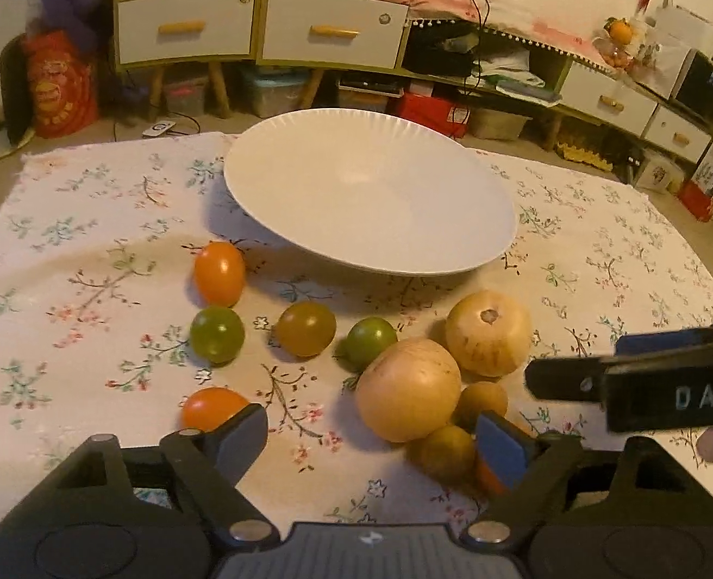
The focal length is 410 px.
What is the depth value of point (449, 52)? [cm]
95.6
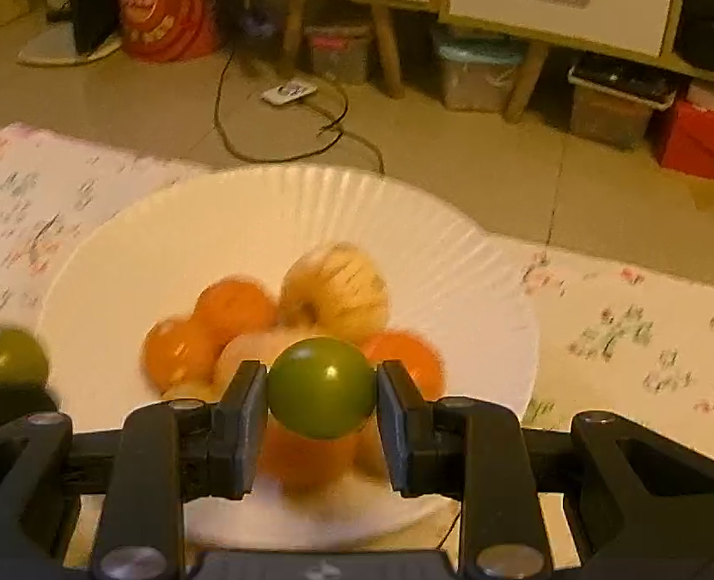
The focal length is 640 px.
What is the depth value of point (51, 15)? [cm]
149.0
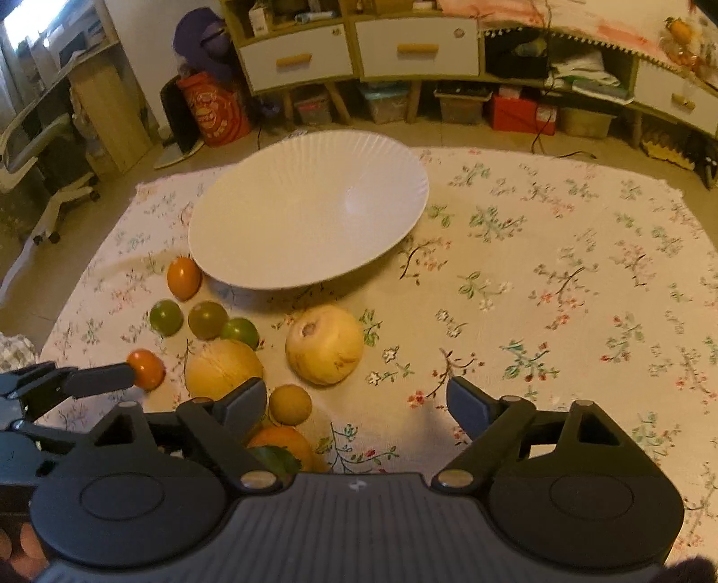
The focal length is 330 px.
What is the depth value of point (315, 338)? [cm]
19.0
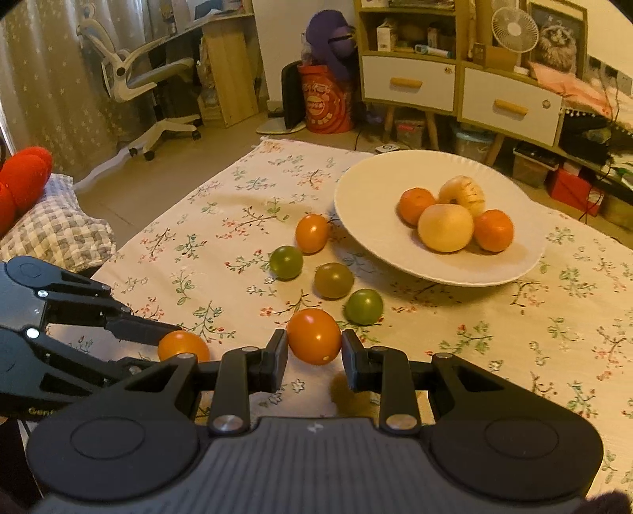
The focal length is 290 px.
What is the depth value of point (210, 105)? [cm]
152.6
